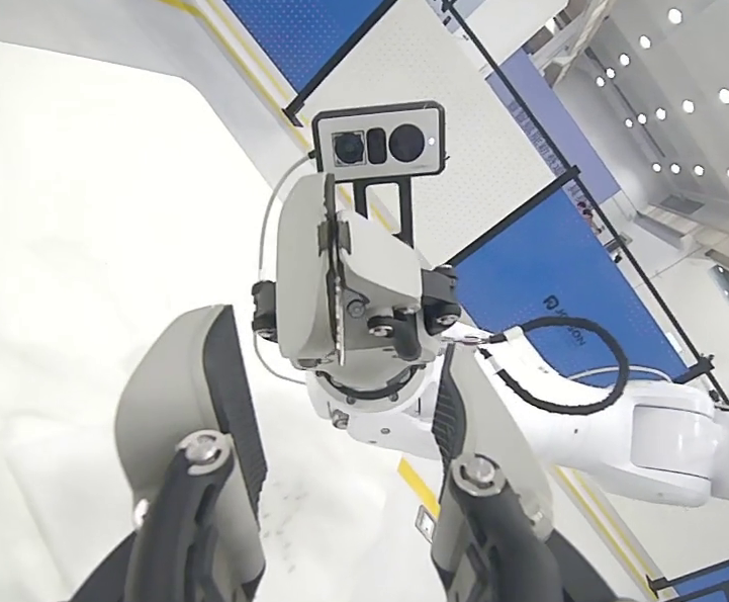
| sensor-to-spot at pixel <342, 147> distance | 0.25 meters |
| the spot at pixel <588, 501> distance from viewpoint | 3.70 meters |
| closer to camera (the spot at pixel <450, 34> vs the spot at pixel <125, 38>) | The spot at pixel <125, 38> |
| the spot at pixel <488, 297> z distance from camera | 3.32 meters |
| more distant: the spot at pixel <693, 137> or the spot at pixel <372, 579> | The spot at pixel <693, 137> |
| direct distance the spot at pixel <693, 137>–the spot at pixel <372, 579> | 6.91 meters |
